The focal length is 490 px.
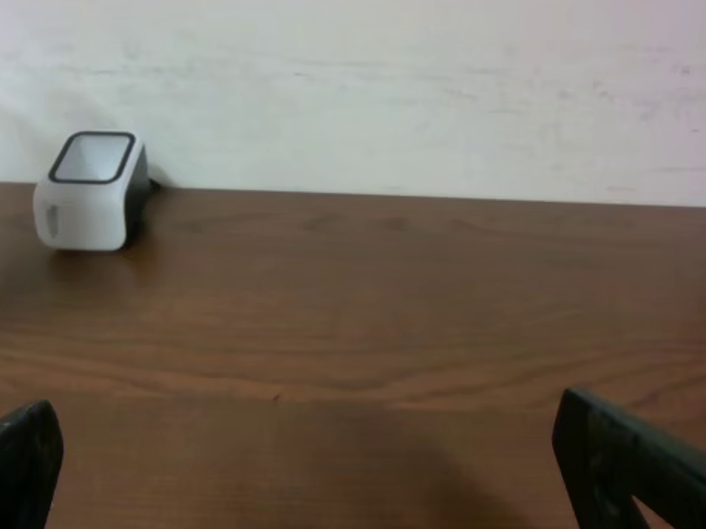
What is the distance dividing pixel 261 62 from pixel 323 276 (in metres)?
0.253

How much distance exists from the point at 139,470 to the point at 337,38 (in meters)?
0.448

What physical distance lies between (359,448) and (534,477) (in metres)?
0.098

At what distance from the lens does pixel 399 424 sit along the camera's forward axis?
0.310m

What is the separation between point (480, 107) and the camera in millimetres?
565

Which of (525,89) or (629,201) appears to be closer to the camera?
(525,89)

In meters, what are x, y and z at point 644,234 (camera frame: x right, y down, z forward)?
(0.317, -0.033, 0.571)

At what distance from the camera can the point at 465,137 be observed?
0.583 metres

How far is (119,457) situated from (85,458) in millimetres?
20

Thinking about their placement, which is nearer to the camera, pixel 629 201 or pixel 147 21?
pixel 147 21

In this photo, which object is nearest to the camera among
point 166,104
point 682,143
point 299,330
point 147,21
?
point 299,330

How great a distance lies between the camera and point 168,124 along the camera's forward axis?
549 mm

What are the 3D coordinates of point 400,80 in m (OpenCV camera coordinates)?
(0.051, -0.202, 0.544)

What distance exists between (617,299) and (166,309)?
389mm

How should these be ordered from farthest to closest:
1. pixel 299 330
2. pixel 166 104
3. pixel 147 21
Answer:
pixel 166 104, pixel 147 21, pixel 299 330

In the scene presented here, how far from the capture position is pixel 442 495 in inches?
10.66

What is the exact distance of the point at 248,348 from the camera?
0.357 metres

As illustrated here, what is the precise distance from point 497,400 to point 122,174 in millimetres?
375

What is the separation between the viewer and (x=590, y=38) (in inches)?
21.12

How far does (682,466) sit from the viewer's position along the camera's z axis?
0.073 metres

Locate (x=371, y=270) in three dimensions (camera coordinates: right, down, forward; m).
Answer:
(0.016, 0.006, 0.465)

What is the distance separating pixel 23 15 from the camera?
479mm

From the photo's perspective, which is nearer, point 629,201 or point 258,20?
point 258,20
